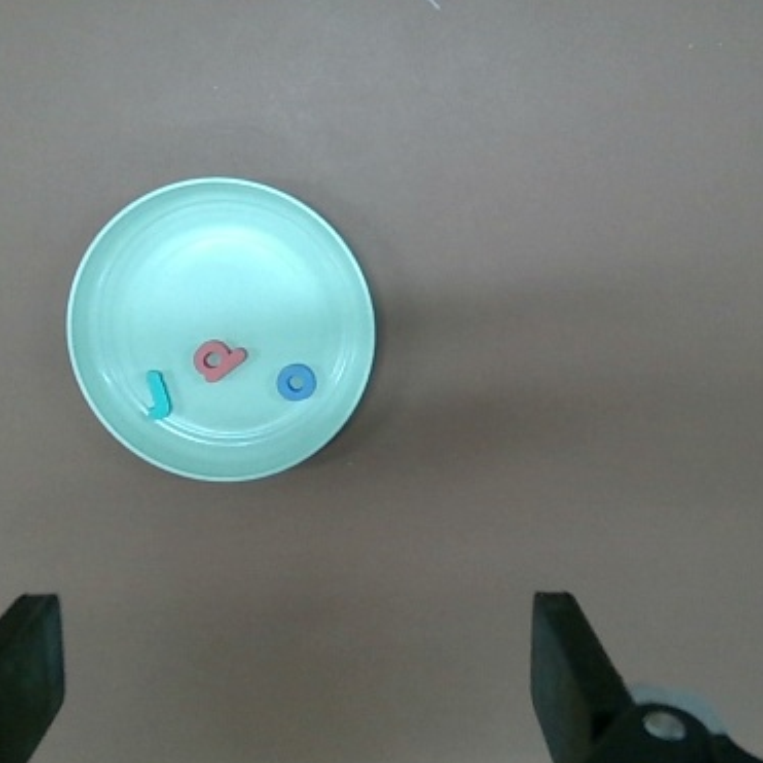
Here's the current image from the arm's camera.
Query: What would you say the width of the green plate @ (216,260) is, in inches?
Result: 7.8 in wide.
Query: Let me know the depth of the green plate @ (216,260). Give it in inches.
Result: 20.7 in.
